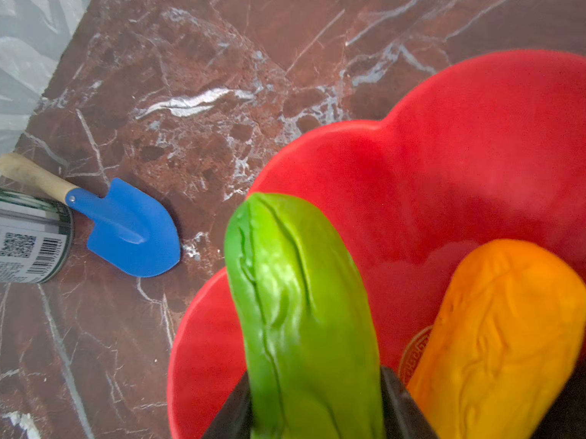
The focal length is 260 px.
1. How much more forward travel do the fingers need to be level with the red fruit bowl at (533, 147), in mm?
44 millimetres
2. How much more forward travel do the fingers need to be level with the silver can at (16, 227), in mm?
121 millimetres
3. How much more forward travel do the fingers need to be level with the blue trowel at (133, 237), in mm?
119 millimetres
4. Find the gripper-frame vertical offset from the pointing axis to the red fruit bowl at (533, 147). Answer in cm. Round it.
up by 7 centimetres
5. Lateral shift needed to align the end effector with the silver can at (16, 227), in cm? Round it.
left by 23 centimetres
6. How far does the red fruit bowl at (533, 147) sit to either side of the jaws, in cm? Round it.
right by 9 centimetres
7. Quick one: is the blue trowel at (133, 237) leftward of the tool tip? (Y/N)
Y
